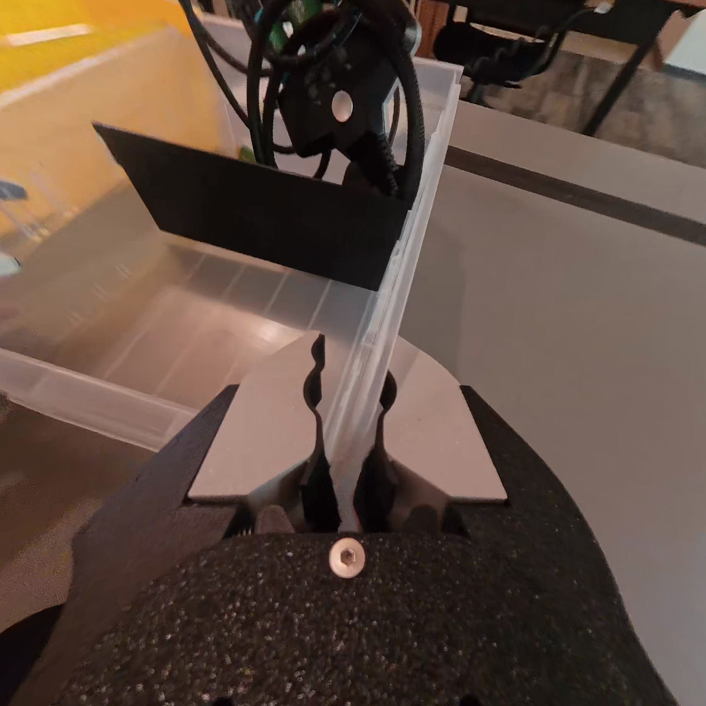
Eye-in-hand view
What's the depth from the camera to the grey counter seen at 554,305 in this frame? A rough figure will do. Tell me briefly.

Somewhere near 24 cm.

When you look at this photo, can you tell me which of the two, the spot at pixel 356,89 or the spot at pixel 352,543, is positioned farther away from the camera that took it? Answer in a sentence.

I think the spot at pixel 356,89.

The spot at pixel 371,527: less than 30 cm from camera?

yes

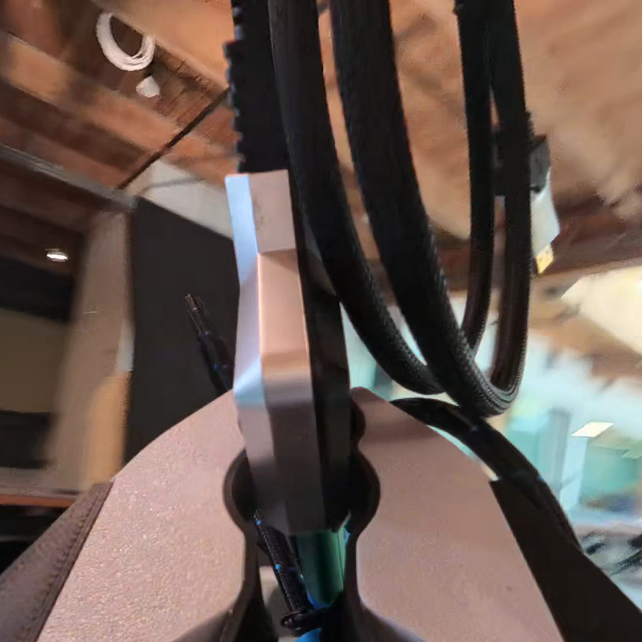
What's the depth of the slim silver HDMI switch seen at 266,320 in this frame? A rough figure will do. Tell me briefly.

Somewhere near 9 cm.

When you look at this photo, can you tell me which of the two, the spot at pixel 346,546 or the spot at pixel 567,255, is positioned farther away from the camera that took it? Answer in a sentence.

I think the spot at pixel 567,255.

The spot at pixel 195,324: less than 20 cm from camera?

yes

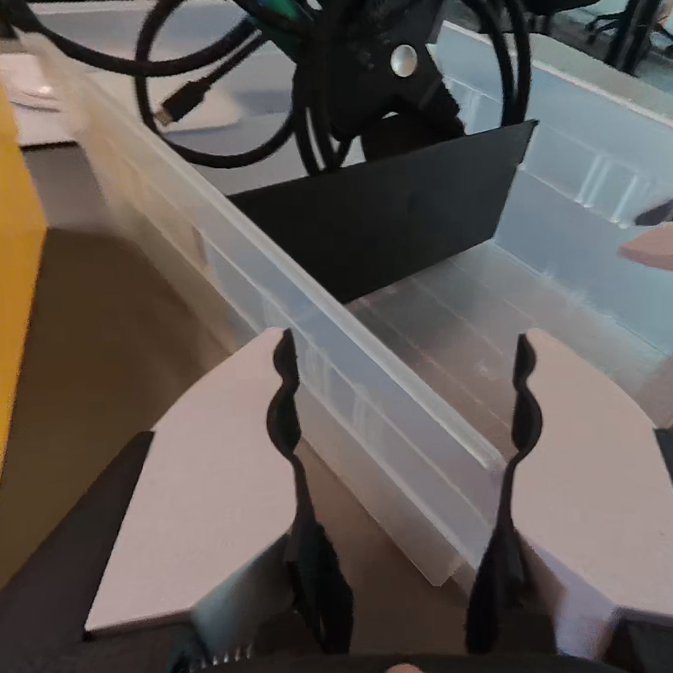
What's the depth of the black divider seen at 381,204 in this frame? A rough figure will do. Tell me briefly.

Somewhere near 22 cm.

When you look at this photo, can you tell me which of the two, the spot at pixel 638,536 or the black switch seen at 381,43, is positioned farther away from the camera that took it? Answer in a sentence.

I think the black switch seen at 381,43.

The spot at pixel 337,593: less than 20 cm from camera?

yes

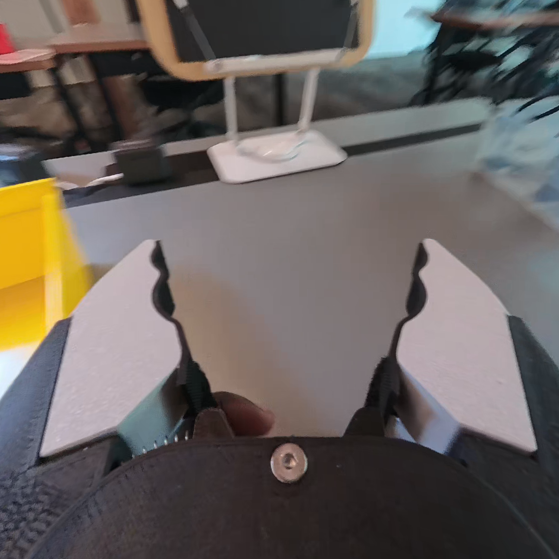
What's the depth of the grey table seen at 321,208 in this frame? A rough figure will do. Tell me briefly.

Somewhere near 43 cm.

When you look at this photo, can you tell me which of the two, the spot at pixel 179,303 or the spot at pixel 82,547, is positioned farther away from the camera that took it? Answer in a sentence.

I think the spot at pixel 179,303.

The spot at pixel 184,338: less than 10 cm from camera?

yes

